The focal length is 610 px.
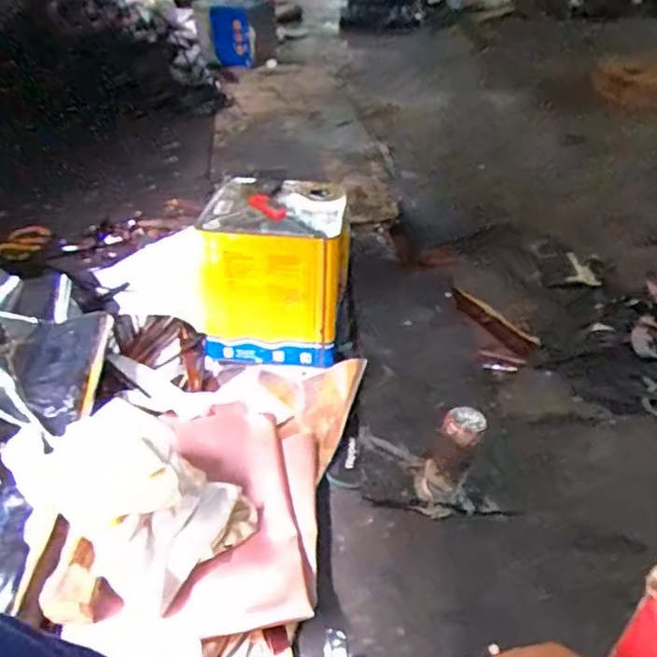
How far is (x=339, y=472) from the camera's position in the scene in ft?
3.041

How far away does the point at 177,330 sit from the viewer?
1125 mm

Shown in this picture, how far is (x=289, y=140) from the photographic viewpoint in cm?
195.4

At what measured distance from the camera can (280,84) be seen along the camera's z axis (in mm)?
2368

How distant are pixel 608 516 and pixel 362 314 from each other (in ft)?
1.752

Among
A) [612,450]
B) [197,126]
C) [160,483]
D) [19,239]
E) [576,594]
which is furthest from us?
[197,126]

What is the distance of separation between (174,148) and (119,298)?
947 mm

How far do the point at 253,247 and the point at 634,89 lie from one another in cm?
181.8

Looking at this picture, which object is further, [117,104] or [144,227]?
[117,104]

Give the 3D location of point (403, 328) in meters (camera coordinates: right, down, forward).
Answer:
(0.145, -0.001, 1.182)

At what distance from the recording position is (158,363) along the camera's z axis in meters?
1.123

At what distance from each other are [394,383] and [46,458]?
52.5 cm

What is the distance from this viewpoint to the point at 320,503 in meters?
0.897

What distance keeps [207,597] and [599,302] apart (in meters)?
0.947

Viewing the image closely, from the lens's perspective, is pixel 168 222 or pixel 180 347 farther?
pixel 168 222

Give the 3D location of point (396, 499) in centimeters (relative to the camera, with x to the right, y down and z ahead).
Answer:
(9.9, 24.9, 89.3)

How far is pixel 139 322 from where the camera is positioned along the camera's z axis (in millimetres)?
1189

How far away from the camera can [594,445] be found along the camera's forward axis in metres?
1.003

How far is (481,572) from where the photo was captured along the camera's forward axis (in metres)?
0.843

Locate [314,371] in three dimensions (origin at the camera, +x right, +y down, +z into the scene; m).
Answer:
(-0.024, 0.078, 1.097)

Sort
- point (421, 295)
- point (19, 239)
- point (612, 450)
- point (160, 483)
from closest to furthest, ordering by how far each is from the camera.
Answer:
1. point (160, 483)
2. point (612, 450)
3. point (421, 295)
4. point (19, 239)

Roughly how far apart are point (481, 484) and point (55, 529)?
1.939 feet
